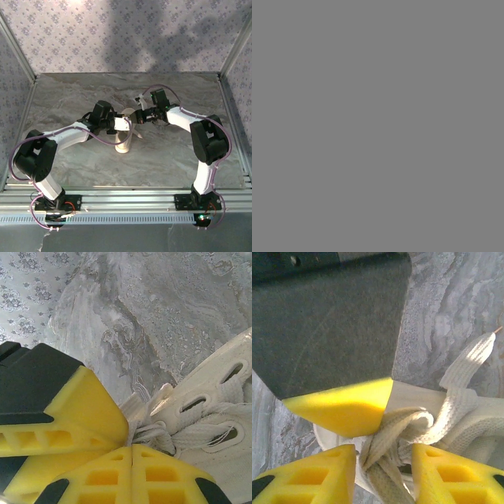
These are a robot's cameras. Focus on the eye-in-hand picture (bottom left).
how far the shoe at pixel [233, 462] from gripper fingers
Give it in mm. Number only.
54
